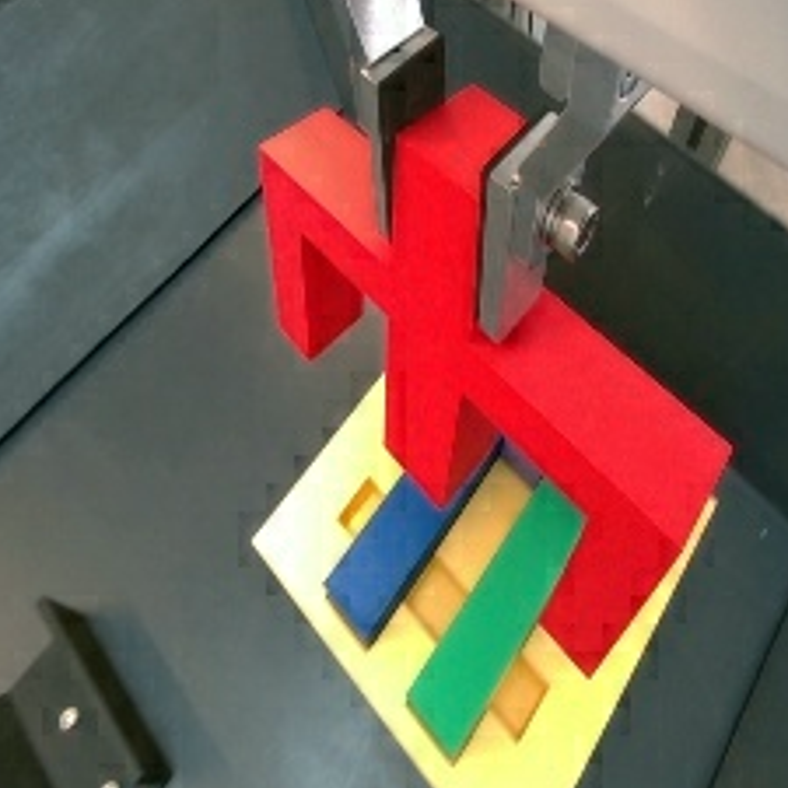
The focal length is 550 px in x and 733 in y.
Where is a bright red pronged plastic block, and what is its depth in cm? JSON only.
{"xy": [635, 460], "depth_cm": 13.1}
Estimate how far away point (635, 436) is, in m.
0.135
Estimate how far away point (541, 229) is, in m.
0.115
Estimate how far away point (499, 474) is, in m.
0.391
